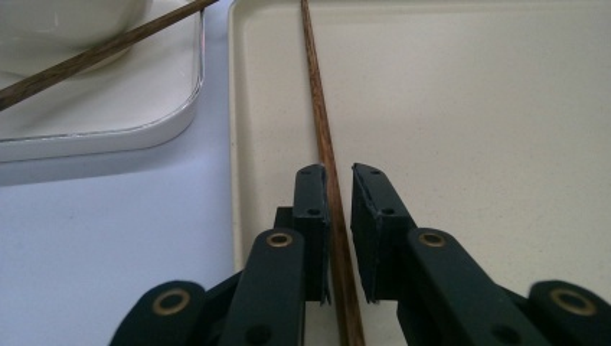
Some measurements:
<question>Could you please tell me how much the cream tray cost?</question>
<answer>I can't tell the tray's price from this photo.</answer>
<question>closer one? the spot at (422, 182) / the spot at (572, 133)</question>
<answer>spot at (422, 182)</answer>
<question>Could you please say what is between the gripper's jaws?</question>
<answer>A thin brown wooden stick</answer>
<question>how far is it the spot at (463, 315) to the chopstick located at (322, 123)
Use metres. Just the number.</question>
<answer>0.110</answer>
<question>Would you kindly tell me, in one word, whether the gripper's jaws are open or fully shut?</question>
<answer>Open</answer>
